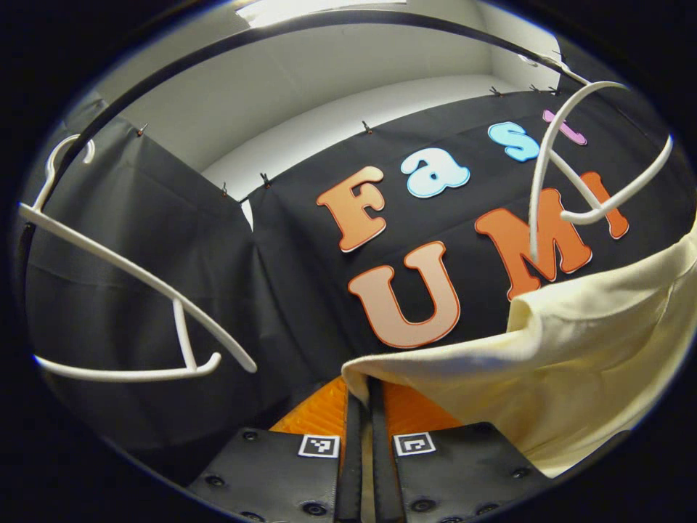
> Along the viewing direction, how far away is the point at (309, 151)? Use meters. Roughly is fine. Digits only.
1.36
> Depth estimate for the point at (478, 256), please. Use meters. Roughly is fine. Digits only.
0.59
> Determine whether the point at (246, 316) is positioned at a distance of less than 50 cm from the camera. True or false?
False
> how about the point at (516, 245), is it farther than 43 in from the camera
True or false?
False
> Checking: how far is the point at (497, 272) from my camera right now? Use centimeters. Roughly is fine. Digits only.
56
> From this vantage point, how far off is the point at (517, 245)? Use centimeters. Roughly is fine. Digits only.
54
